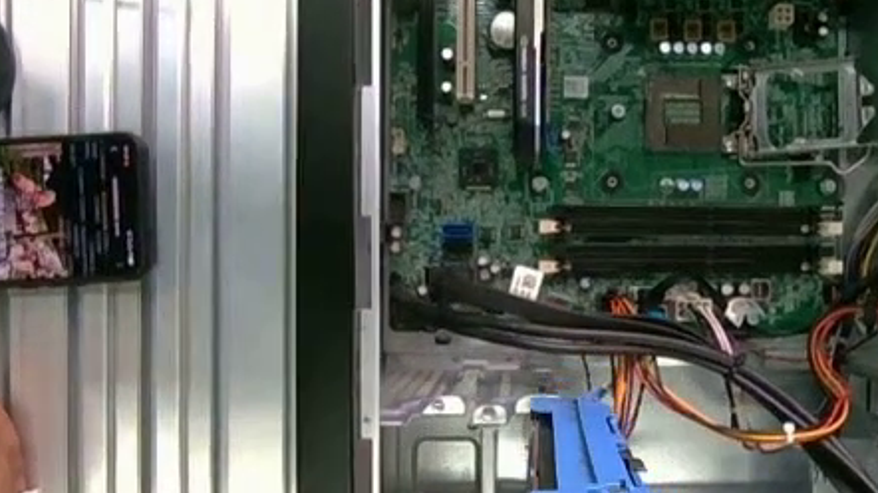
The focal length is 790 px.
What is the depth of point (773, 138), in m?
0.425
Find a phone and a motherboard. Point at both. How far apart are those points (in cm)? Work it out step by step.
Phone: at (10, 213), depth ≈ 41.5 cm
Motherboard: at (622, 100), depth ≈ 42.3 cm
Difference across the image ≈ 33.2 cm
Depth difference = 42.3 - 41.5 = 0.8 cm
Distance = sqrt(difference across the image^2 + depth difference^2) = sqrt(33.2^2 + 0.8^2) = 33.2 cm
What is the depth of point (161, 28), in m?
0.430
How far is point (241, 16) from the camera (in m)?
0.432
